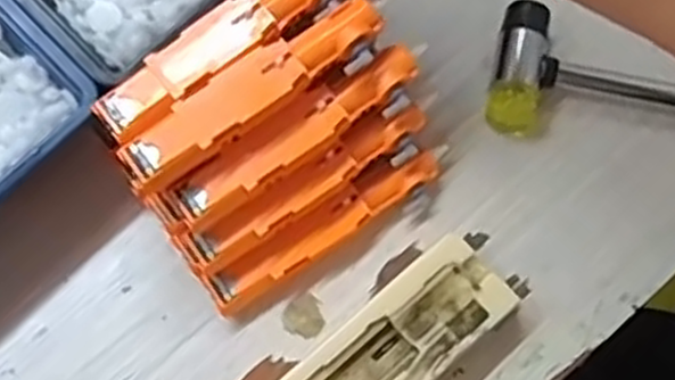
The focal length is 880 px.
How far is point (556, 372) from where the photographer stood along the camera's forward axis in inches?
15.79

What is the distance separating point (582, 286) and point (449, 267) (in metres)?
0.069

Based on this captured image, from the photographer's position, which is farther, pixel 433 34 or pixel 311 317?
pixel 433 34

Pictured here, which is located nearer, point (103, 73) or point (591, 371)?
point (103, 73)

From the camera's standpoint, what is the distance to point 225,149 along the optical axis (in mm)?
375

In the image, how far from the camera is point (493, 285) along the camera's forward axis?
1.283 feet

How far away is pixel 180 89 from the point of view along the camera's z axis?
1.195 ft

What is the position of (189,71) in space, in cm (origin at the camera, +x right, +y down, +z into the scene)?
(-6.1, -4.9, 36.6)

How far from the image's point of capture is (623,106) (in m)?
0.432

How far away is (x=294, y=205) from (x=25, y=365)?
148 millimetres

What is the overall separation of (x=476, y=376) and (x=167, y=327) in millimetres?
145

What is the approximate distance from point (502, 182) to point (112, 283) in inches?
7.65

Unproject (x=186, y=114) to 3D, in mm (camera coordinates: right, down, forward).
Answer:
(-61, -30, 359)

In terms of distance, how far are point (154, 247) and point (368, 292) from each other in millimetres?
104

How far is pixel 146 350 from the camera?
1.335ft

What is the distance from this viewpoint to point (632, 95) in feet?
1.411

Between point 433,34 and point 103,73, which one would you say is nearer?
point 103,73

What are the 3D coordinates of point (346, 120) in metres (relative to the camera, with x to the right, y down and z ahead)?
(0.004, -0.030, 0.381)

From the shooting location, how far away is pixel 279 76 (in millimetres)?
362

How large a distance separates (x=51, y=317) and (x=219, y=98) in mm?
141

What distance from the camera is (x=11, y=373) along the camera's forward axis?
1.329 ft
